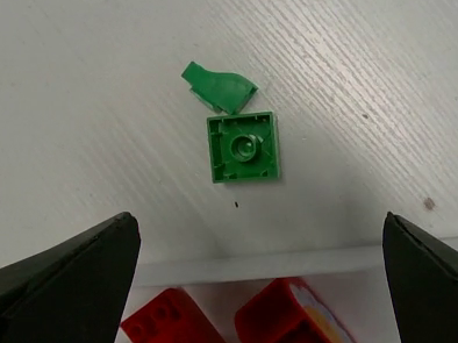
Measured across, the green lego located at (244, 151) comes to 32 millimeters.
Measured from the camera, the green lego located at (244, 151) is 221 millimeters away.
